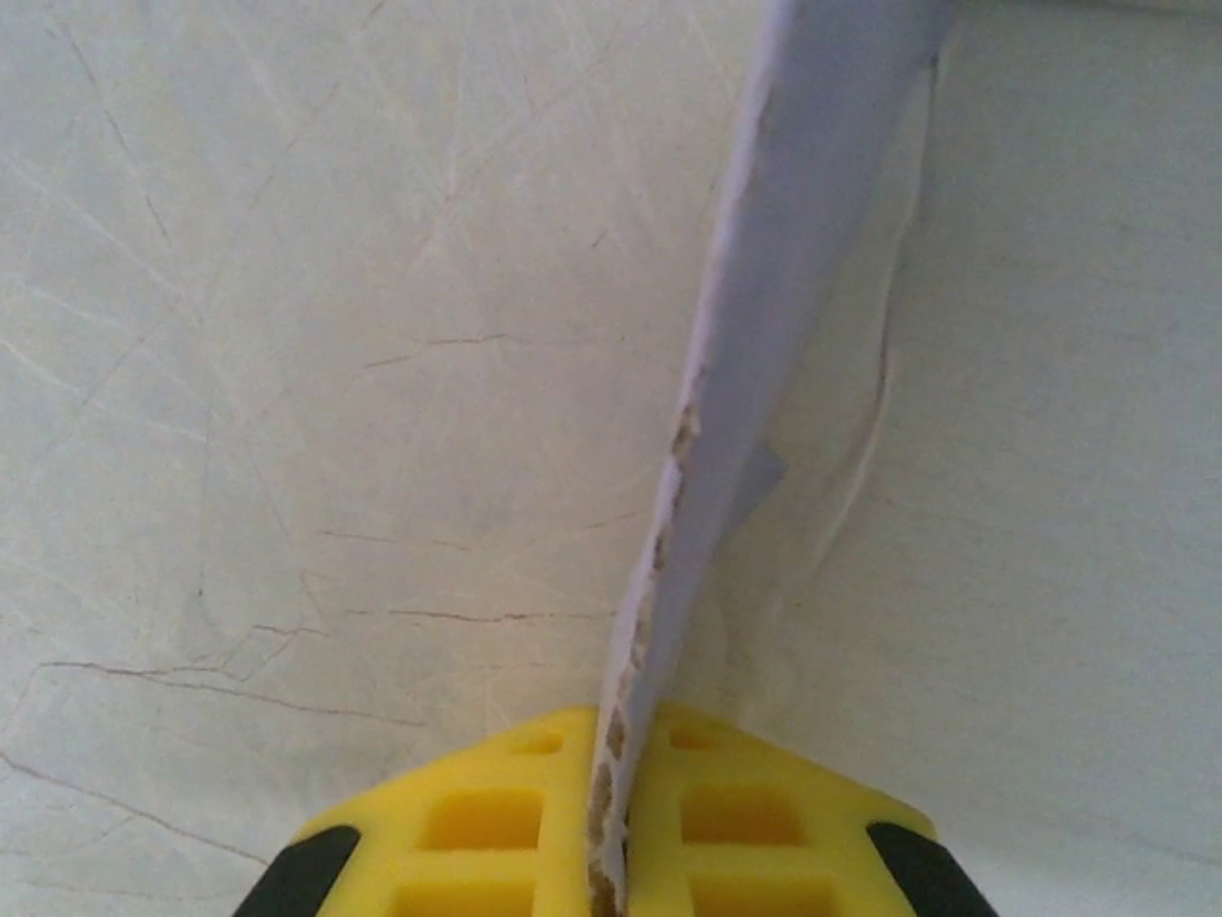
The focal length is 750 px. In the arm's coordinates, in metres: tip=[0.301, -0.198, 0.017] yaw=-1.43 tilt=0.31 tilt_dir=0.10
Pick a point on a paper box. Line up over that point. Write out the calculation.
Paper box: pixel (764, 344)
Where the gripper would land: (605, 730)
Gap right in the picture ≈ 0.018 m
Gap up in the picture ≈ 0.049 m
Picture right, in the arm's axes = (cos(yaw), sin(yaw)) = (cos(-1.43), sin(-1.43)) = (0.140, -0.990)
Picture up, in the arm's axes = (-sin(yaw), cos(yaw)) = (0.990, 0.140)
Move = gap right × picture right + gap up × picture up = 0.018 × (0.140, -0.990) + 0.049 × (0.990, 0.140) = (0.051, -0.011) m
Goal = tip + move = (0.301, -0.198) + (0.051, -0.011) = (0.352, -0.209) m
Distance to move = √(0.051² + (-0.011)²) = 0.052 m
Already lined up (within 0.02 m)? 0.052 ≥ 0.02, so no
